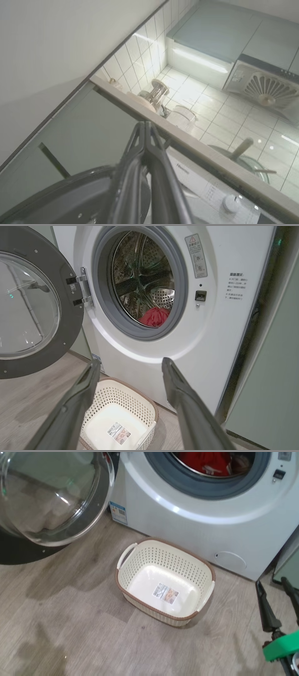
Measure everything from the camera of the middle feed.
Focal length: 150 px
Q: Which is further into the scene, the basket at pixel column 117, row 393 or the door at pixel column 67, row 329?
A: the basket
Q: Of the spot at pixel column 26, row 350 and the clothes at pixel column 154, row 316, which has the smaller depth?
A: the spot at pixel column 26, row 350
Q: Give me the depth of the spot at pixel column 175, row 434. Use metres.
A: 0.556 m
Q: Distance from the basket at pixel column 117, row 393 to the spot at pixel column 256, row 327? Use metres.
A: 0.514 m
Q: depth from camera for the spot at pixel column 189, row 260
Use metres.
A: 0.318 m
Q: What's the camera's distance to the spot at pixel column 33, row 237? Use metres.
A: 0.347 m
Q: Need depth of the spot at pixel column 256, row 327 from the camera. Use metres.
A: 0.356 m
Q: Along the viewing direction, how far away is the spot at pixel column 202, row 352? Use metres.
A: 0.396 m
